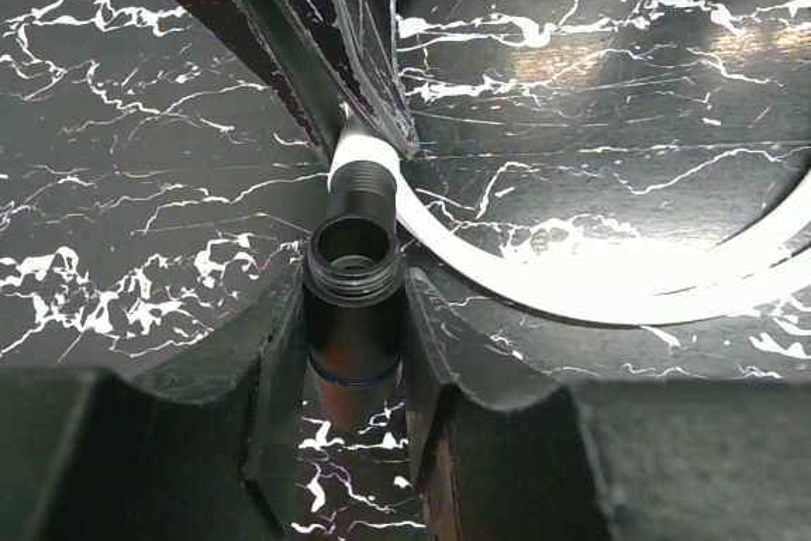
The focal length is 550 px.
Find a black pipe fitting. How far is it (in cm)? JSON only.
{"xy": [355, 302], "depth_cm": 11.7}
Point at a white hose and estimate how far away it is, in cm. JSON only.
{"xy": [724, 281], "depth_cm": 27.4}
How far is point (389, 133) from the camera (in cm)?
17.2
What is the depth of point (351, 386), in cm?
13.5
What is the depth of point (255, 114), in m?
0.37
